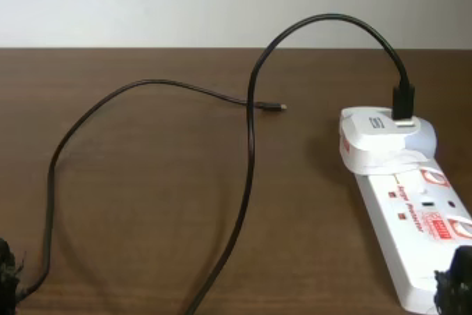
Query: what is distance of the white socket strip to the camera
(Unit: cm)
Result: 30.4
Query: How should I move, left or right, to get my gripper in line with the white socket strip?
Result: right
